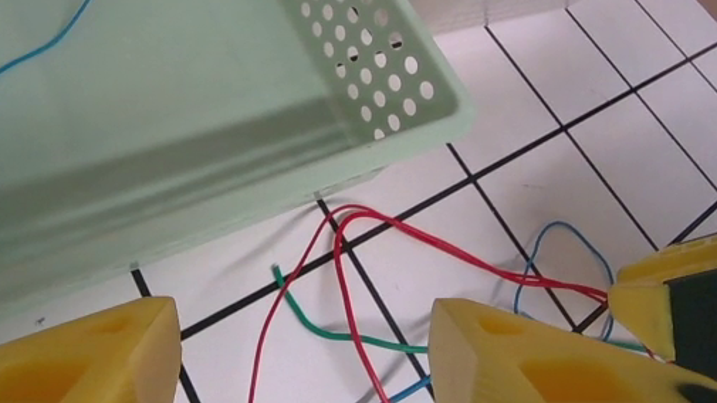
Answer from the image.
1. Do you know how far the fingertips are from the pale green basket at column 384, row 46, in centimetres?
20.7 centimetres
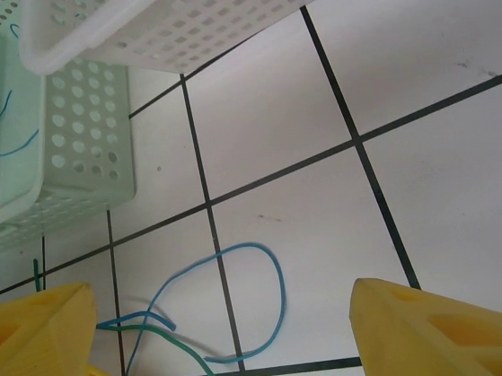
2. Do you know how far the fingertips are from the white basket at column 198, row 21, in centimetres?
15.3 centimetres
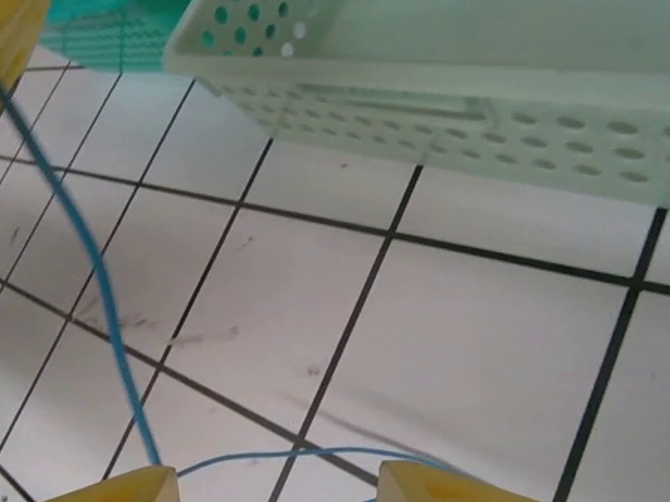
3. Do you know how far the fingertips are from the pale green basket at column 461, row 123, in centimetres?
16.1 centimetres
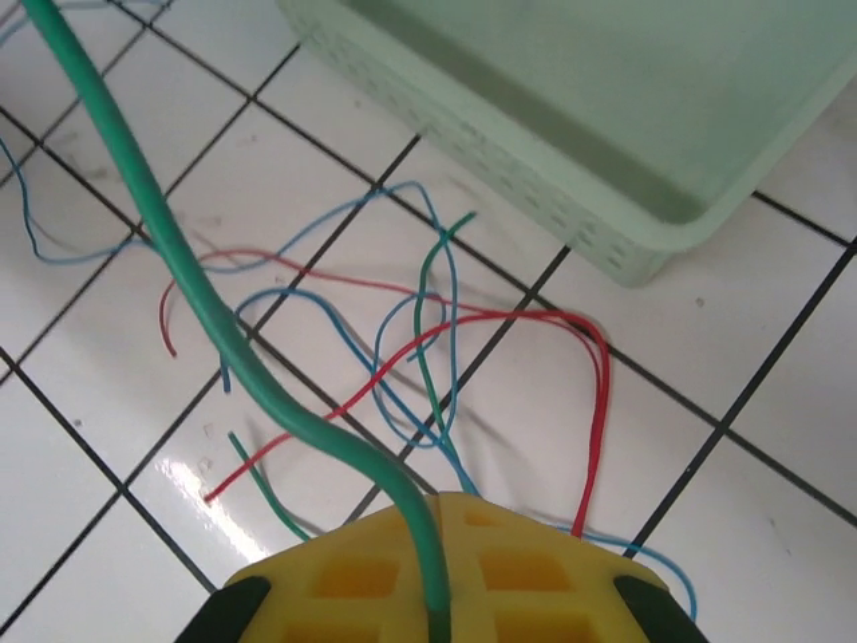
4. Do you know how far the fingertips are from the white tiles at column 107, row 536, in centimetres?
23.8 centimetres
